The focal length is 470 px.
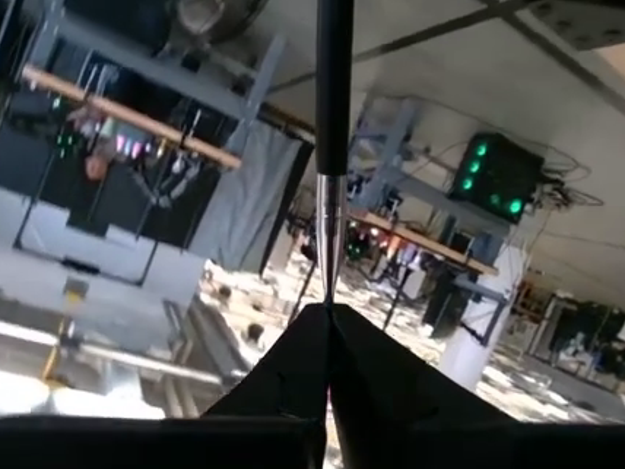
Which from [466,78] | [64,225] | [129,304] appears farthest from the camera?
[129,304]

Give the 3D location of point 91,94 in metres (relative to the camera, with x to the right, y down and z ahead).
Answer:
(-1.172, -0.743, 2.426)

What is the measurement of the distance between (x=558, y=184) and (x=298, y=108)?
86.19 inches

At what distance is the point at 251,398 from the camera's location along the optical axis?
0.205 ft

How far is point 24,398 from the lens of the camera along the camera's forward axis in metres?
2.697

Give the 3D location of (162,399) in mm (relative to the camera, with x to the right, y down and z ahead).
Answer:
(-1225, 1348, 3760)

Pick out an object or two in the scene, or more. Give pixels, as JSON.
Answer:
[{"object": "thin dark paintbrush", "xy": [330, 75]}, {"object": "silver ferrule", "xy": [323, 237]}]

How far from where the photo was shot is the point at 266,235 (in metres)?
5.153

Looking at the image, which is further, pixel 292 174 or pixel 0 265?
pixel 292 174

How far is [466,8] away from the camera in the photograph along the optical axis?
6.322 feet

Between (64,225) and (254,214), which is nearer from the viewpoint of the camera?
(64,225)

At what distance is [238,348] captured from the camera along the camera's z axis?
14.844 feet

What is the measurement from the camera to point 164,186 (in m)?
3.417

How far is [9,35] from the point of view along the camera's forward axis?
2679 millimetres

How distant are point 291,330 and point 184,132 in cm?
281.9

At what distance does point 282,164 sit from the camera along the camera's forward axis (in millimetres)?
5030

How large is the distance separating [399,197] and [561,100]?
4.434 feet

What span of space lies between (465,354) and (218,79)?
10.667 feet
